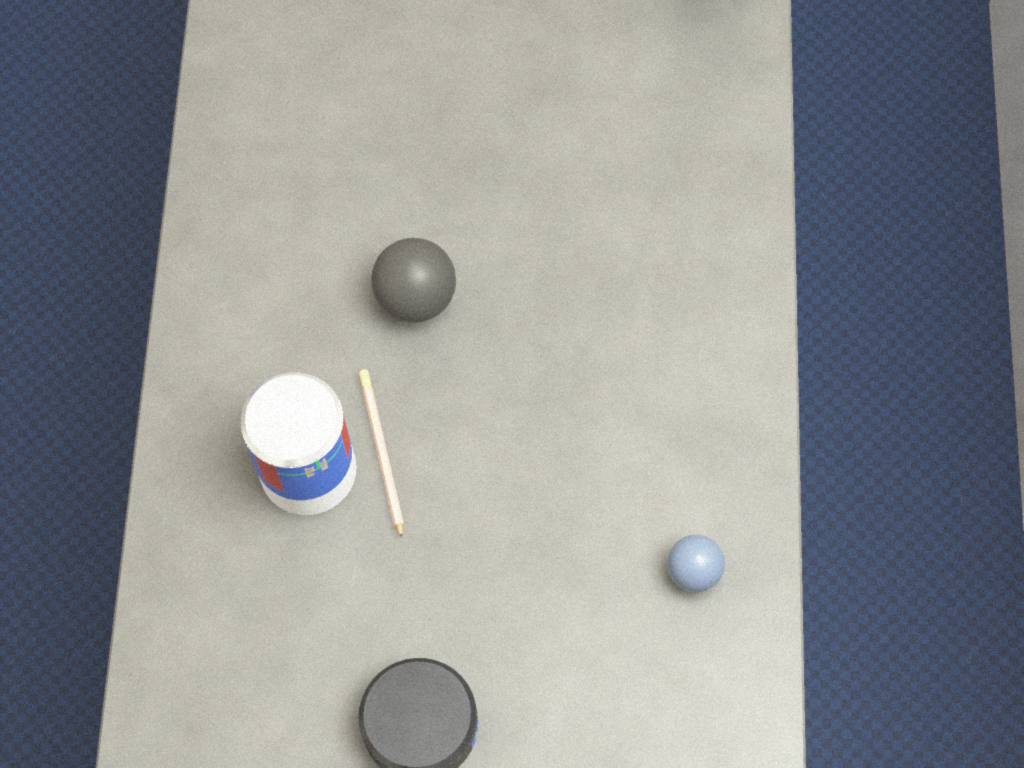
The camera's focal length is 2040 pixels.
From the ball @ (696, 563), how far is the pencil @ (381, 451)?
~26 centimetres
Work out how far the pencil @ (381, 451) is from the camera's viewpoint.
157 centimetres from the camera.
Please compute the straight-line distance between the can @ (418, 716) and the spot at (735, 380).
It comes to 37 centimetres.
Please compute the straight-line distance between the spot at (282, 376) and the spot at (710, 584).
They're about 35 centimetres apart.
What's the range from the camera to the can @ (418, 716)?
It's 146 centimetres away.
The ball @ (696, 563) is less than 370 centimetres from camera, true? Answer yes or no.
yes
